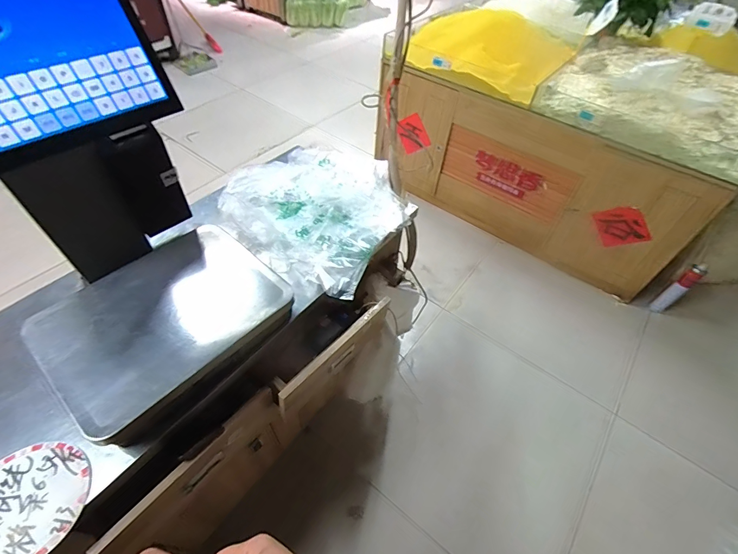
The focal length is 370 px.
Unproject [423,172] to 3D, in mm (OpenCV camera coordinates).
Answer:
(337, -645, 2274)

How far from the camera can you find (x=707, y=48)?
6.269 ft

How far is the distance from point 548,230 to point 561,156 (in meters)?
0.44

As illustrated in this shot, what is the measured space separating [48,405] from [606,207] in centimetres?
209.1

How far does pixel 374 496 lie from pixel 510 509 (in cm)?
49.0

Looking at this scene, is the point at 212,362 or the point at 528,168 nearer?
the point at 212,362

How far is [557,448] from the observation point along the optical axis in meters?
1.45

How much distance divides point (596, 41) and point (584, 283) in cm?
134.6

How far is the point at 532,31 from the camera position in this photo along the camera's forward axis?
1.82 meters

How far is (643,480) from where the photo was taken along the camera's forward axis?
4.422 ft

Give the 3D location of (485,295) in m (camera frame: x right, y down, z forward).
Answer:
(0.617, 0.099, 1.952)

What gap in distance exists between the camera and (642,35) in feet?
6.63

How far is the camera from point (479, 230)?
7.389ft

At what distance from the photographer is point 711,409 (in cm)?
152.1

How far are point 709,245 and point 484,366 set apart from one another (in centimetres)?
138.1

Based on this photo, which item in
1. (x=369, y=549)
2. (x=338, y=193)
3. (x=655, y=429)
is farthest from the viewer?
(x=655, y=429)

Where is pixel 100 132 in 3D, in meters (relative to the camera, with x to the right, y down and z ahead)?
(-0.398, -0.213, 0.545)

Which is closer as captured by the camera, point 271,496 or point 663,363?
point 271,496

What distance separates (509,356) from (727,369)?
94.4cm

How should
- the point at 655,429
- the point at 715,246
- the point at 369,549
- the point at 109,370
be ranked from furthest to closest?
the point at 715,246
the point at 655,429
the point at 369,549
the point at 109,370

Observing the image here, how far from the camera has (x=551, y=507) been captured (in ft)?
4.34

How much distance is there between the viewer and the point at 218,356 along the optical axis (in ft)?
2.05

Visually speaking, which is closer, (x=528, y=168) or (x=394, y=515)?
(x=394, y=515)
